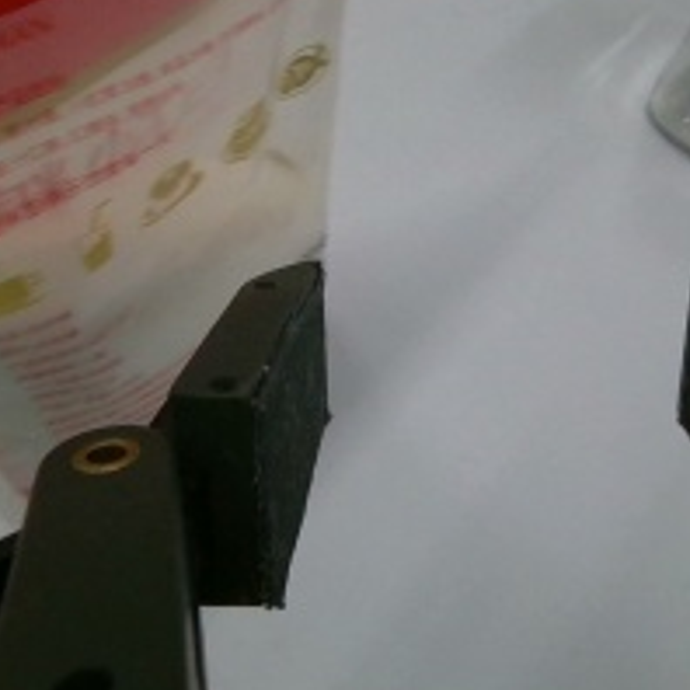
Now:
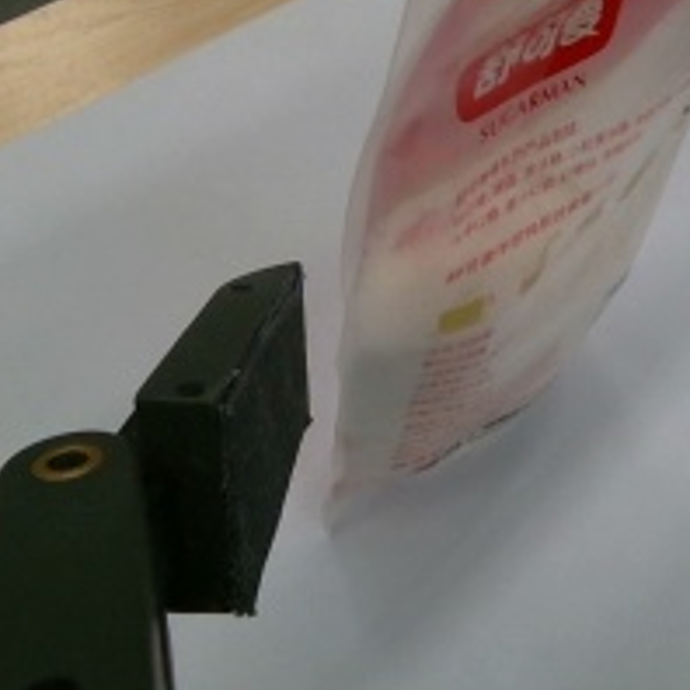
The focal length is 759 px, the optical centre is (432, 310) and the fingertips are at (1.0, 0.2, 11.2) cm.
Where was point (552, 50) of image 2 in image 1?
out of view
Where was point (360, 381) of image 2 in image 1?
out of view
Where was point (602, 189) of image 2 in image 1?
[157, 149]
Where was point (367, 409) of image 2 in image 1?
out of view
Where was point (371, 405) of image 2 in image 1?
out of view
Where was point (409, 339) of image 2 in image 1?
out of view
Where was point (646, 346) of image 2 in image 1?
[394, 314]
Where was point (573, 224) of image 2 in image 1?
[133, 189]
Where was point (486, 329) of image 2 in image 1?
[59, 310]
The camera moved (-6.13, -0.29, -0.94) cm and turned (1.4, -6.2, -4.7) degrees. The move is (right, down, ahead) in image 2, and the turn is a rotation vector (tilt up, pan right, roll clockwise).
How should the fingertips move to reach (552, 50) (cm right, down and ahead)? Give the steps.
Match in image 1: out of view, so can't triangulate
Depth ≈ 11.8 cm
Right of the camera = (x − centre x) × depth / focal length = (552 − 432) × 11.8 / 759 = 1.9 cm
Down from the camera = (y − centre y) × depth / focal length = (50 − 310) × 11.8 / 759 = -4.0 cm
From the fingertips = (right, down, depth) − fingertips = (1.9, -4.0, 11.8) − (1.0, 0.2, 11.2) = (0.9, -4.2, 0.6) cm
Between the fingers? no
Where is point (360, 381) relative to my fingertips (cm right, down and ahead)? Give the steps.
Match in image 1: out of view, so can't triangulate
Depth ≈ 16.3 cm
Right of the camera = (x − centre x) × depth / focal length = (360 − 432) × 16.3 / 759 = -1.5 cm
Down from the camera = (y − centre y) × depth / focal length = (381 − 310) × 16.3 / 759 = 1.5 cm
From the fingertips = (right, down, depth) − fingertips = (-1.5, 1.5, 16.3) − (1.0, 0.2, 11.2) = (-2.5, 1.3, 5.1) cm
Between the fingers? no
